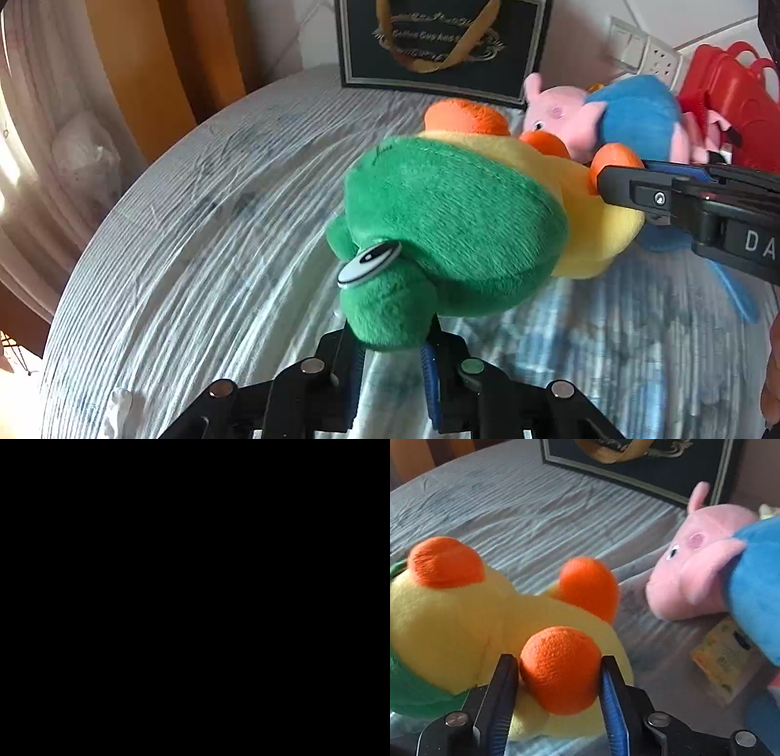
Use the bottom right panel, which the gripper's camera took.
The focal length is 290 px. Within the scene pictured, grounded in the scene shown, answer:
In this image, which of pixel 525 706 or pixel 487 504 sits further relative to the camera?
pixel 487 504

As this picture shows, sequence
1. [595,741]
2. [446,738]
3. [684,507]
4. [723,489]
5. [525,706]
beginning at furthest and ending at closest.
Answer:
1. [684,507]
2. [723,489]
3. [595,741]
4. [525,706]
5. [446,738]

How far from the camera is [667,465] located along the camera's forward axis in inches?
11.45

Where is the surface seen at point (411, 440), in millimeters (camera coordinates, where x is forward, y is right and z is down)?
(506, -381, -351)

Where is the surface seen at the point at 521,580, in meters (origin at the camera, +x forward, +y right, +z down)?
(0.264, -0.058, -0.016)

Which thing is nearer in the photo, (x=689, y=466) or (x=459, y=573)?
(x=459, y=573)

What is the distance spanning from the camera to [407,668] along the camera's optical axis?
0.102 meters

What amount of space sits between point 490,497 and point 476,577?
0.844 ft

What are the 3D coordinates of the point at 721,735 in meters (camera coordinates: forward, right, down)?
(0.175, 0.097, 0.097)

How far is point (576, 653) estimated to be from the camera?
106 millimetres

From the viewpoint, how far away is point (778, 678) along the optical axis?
16.4 centimetres

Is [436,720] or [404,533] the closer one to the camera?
[436,720]

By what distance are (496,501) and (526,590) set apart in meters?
0.156

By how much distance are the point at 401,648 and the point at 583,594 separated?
96mm

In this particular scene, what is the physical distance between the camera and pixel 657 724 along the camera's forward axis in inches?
3.00

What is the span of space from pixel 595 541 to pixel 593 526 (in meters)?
0.023

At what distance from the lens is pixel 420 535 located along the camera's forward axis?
12.38 inches

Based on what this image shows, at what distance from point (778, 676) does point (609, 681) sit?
0.143 metres

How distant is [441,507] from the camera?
34.6cm

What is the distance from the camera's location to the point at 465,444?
18.90 inches

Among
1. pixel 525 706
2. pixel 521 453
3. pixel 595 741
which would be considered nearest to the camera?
pixel 525 706

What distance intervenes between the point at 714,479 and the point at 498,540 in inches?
9.43

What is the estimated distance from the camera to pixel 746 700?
187 mm
